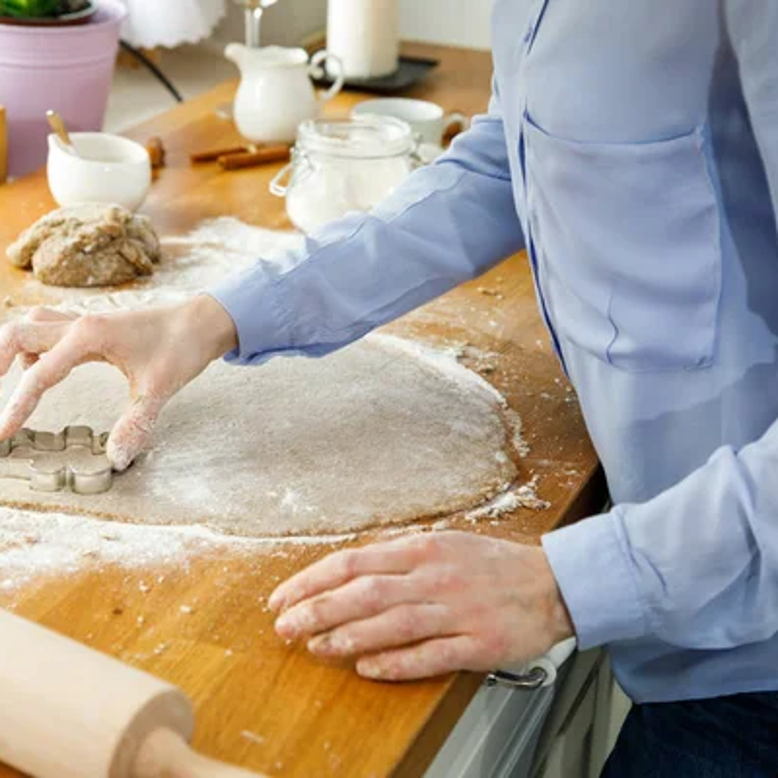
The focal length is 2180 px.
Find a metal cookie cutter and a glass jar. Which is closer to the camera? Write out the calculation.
Metal cookie cutter: at (55, 467), depth ≈ 142.7 cm
Glass jar: at (343, 168), depth ≈ 182.1 cm
Comparison: 142.7 < 182.1
Closer: metal cookie cutter
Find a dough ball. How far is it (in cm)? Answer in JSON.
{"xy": [88, 246], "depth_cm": 169.8}
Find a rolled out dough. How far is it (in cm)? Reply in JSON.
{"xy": [240, 442], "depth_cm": 148.1}
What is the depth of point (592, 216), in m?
1.37
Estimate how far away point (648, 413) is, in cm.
139.7
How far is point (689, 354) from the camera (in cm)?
136.5
